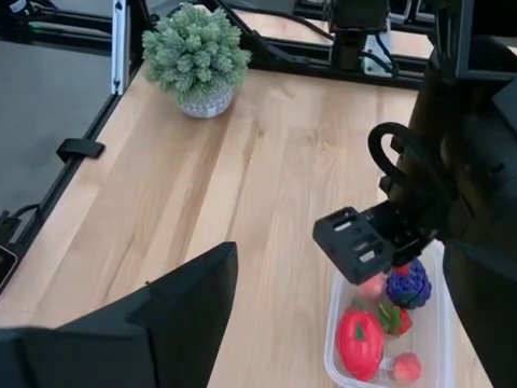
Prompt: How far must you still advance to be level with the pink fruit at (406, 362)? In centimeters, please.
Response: 17.6 centimeters forward.

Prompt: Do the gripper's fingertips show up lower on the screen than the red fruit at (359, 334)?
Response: No.

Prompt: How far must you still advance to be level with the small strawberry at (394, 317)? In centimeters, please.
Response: 20.2 centimeters forward.

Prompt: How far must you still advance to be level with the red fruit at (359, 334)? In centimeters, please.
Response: 17.4 centimeters forward.

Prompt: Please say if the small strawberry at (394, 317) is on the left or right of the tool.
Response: That's right.

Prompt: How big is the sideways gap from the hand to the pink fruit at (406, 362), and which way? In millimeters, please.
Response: Maybe 91 millimeters to the right.

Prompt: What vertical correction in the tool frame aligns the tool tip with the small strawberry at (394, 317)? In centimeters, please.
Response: Move the gripper 19.0 centimeters down.

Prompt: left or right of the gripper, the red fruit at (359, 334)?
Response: For the red fruit at (359, 334), it's right.

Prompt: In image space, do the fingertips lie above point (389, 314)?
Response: Yes.

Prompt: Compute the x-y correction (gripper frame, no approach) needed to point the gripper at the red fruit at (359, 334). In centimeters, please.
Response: It's 4.0 centimeters to the right and 18.7 centimeters down.

